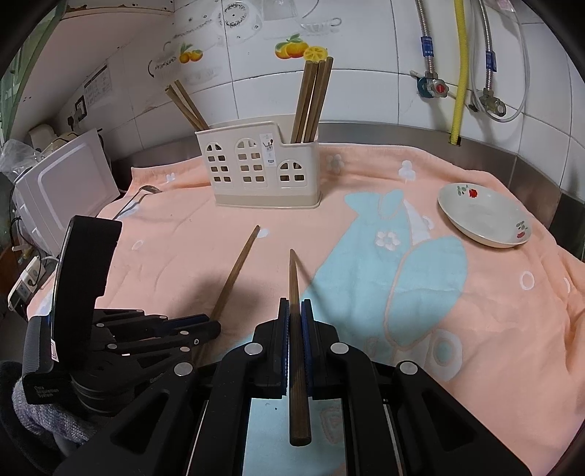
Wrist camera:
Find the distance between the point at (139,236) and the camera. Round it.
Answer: About 35cm.
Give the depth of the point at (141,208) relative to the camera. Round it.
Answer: About 43cm.
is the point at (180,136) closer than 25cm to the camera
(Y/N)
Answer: N.
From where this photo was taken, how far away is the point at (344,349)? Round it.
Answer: About 8cm.
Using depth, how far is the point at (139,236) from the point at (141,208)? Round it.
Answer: About 13cm.
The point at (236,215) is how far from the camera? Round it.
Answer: About 36cm.
